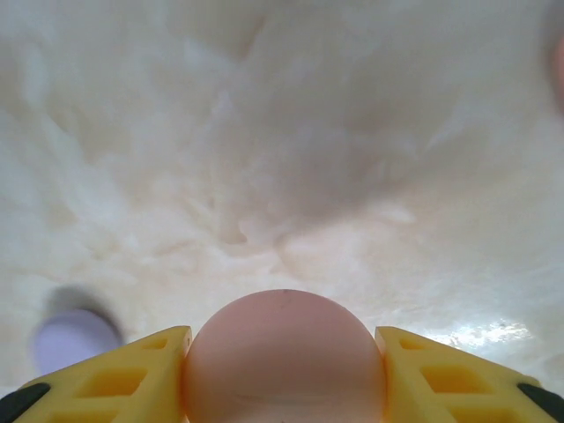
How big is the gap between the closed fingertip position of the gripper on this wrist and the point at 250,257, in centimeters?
6.7

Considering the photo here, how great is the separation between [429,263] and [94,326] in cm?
16.4

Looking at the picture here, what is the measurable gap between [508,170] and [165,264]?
0.15m

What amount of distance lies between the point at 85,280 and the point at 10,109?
0.09 metres

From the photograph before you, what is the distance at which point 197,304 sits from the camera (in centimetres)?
17.0

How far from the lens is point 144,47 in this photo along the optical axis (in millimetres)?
147

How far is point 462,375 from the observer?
0.230 ft

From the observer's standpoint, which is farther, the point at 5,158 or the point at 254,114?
the point at 5,158

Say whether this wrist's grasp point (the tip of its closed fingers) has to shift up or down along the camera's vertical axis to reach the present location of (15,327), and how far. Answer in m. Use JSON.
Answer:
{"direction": "down", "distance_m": 0.033}

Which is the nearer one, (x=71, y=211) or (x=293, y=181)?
(x=293, y=181)

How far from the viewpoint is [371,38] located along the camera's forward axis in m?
0.12

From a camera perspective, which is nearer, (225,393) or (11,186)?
(225,393)

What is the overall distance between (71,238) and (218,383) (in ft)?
0.49

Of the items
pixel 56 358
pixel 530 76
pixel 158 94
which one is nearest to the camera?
pixel 530 76

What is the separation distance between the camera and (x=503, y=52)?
4.51 inches

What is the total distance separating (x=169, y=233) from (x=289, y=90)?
0.281ft

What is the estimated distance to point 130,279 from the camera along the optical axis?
17.8 cm

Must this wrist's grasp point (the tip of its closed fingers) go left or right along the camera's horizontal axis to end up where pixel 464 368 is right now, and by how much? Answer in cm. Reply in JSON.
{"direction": "right", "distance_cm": 3.6}

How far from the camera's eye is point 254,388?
0.231ft

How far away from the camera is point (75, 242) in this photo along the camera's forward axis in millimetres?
181

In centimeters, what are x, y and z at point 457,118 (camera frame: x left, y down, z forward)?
(-6.3, -3.4, 12.3)

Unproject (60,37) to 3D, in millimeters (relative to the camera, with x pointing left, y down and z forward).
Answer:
(101, -81, 156)

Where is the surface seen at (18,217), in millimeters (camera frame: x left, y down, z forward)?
(145, 1, 188)

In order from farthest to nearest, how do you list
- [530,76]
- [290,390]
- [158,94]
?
[158,94]
[530,76]
[290,390]

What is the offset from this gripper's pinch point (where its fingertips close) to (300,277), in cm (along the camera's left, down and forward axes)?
(-0.8, -0.8, 5.9)

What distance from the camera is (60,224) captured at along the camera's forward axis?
18.1 centimetres
